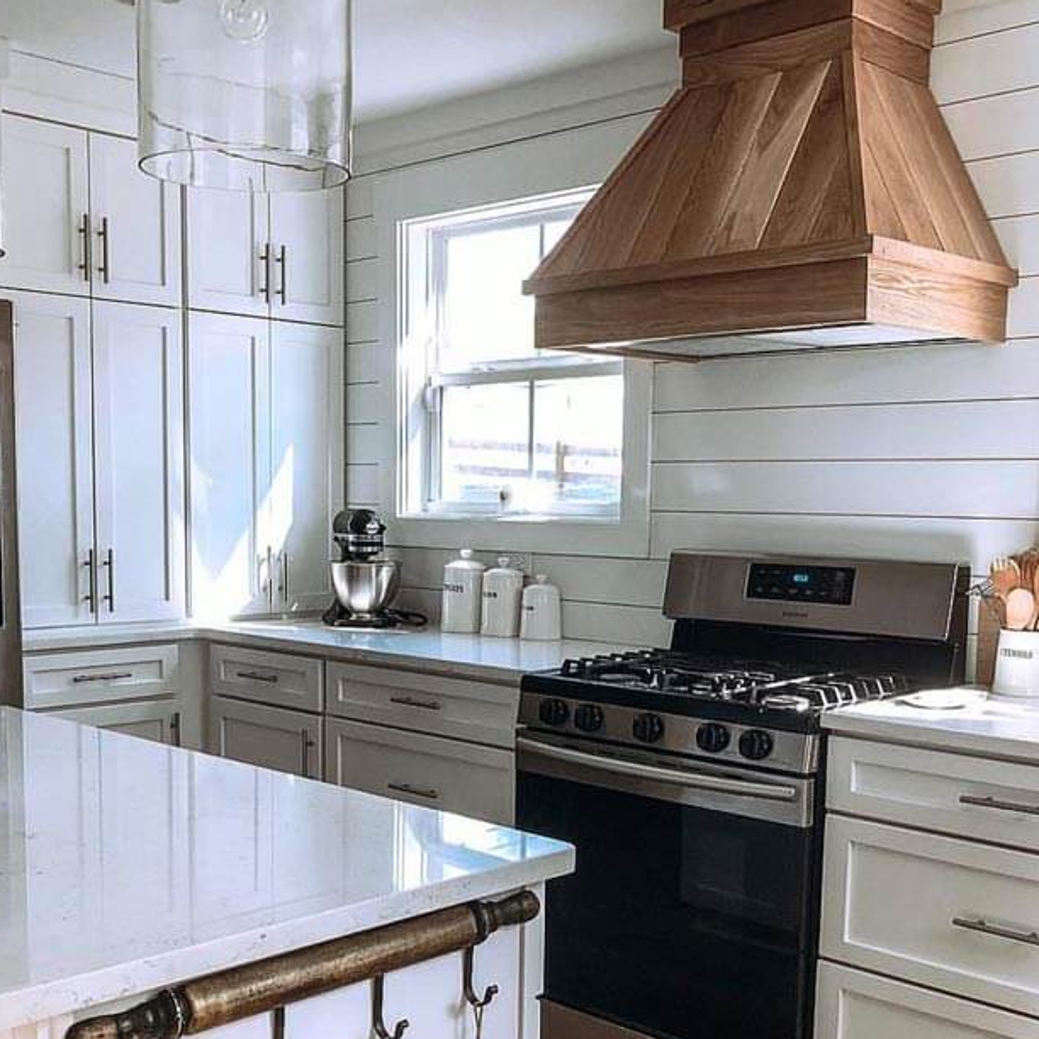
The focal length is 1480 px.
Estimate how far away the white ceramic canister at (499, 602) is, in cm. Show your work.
Edges: (503, 557), (501, 638)
Real span ≈ 22.9 cm
Apparent span = sqrt((503 - 501)^2 + (638 - 557)^2) = 81 px
Distance from the camera = focal length * real span / apparent span = 1480 * 22.9 / 81 = 418.4 cm
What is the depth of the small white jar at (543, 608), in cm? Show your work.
Edges: (540, 575), (540, 642)
Real span ≈ 18.9 cm
Apparent span = 642 - 575 = 67 px
Distance from the camera = focal length * real span / apparent span = 1480 * 18.9 / 67 = 417.5 cm
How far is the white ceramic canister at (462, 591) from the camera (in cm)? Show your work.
Edges: (465, 549), (459, 634)
Real span ≈ 24.7 cm
Apparent span = sqrt((465 - 459)^2 + (634 - 549)^2) = 85 px
Distance from the camera = focal length * real span / apparent span = 1480 * 24.7 / 85 = 430.1 cm
